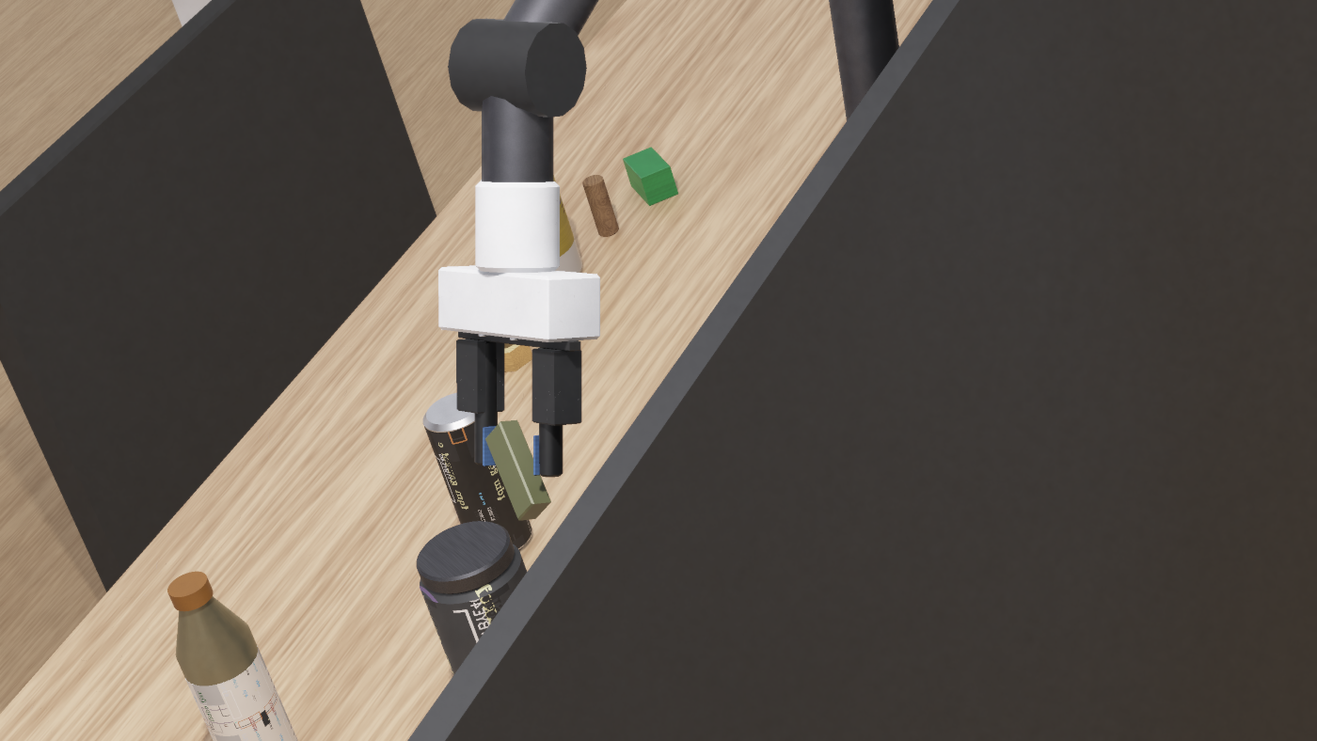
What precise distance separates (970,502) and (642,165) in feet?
2.999

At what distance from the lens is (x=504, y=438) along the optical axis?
5.713 ft

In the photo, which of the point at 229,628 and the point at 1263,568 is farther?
the point at 1263,568

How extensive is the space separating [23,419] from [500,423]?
263.9cm

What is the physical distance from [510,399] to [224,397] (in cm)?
127.5

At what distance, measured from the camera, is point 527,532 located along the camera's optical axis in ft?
7.415

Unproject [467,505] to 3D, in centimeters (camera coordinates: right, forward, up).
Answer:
(-15.2, 222.9, -10.7)

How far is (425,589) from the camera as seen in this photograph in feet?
6.645

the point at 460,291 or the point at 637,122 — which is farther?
the point at 637,122

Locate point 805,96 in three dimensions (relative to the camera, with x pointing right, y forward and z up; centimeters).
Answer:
(14.8, 282.3, 27.6)

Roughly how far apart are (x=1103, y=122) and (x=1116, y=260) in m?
0.106

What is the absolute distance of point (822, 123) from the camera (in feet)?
9.059

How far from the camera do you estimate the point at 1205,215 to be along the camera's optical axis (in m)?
2.318

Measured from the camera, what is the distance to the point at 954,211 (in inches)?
72.75

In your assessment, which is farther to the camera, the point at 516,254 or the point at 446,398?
the point at 446,398

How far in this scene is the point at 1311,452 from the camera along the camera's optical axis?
2.607m

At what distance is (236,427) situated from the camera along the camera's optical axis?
3.691m
